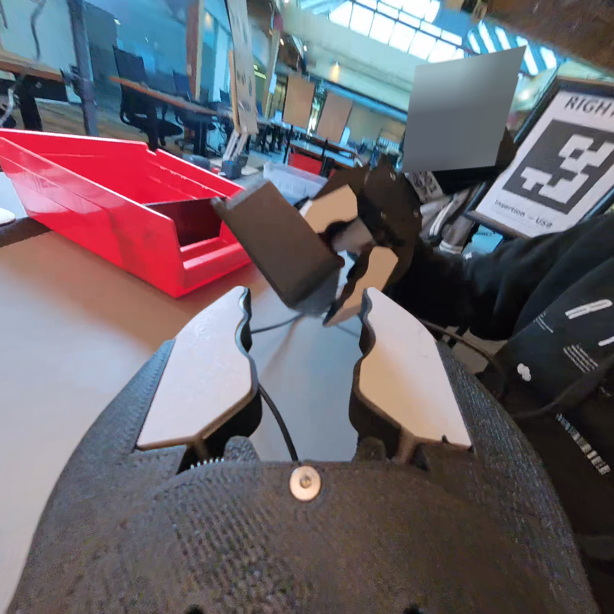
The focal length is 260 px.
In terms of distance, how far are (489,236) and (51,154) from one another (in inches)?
53.60

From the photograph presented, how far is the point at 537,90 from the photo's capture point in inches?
165.10

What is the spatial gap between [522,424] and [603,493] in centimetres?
6.9

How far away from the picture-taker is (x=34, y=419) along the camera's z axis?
177mm

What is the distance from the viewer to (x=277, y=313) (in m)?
0.356

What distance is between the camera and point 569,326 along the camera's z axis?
0.889 feet

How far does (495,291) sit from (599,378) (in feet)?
0.543

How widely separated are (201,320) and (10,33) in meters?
6.275

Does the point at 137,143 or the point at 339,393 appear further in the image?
the point at 137,143

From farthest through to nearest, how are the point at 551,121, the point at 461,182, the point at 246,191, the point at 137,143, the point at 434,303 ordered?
1. the point at 551,121
2. the point at 137,143
3. the point at 434,303
4. the point at 461,182
5. the point at 246,191

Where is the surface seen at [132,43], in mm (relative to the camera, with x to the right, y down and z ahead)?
(-2716, -4111, 4011)

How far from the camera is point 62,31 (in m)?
3.979

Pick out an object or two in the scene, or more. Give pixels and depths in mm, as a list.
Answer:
- red bin (109, 212): 280 mm
- shiny metal screw (304, 482): 52 mm
- smooth matt table (66, 332): 237 mm

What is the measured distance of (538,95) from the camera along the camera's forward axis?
4142 millimetres

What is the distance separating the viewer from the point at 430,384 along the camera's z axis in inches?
2.95

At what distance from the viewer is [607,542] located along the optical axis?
0.179 meters

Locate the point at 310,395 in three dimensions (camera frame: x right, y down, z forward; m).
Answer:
(0.004, 0.091, 0.264)

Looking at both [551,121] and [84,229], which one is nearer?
[84,229]
